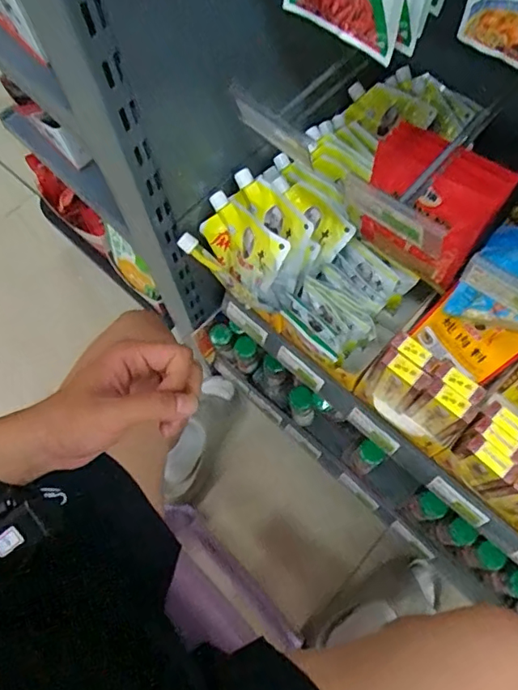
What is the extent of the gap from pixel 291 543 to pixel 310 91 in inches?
36.66

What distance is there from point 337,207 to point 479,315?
0.713 ft

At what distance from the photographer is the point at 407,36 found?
405 mm

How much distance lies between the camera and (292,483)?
3.836ft

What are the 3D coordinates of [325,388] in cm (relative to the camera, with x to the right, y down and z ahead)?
(10.6, 6.8, 84.3)

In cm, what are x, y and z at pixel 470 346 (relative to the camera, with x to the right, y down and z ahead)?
(28.0, 0.1, 70.7)

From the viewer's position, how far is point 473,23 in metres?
0.384

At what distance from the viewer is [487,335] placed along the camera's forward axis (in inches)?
26.96

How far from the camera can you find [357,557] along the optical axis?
43.16 inches

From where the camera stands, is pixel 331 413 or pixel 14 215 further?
pixel 14 215

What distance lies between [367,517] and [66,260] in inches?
38.15

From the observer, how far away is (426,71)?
2.574 ft

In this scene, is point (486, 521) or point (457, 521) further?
point (457, 521)

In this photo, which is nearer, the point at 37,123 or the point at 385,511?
the point at 37,123

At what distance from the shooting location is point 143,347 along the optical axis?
1.256 ft

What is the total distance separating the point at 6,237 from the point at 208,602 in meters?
1.048

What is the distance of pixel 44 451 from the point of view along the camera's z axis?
36.8 centimetres

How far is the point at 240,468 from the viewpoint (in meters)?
1.186

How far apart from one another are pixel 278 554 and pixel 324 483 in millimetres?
179

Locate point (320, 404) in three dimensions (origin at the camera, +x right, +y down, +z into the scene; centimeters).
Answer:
(10.2, 9.9, 89.3)

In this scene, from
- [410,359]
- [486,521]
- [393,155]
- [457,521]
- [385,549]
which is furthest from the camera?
[385,549]

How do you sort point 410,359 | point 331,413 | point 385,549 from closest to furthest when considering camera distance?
point 410,359 < point 331,413 < point 385,549

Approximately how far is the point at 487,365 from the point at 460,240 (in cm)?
22.8
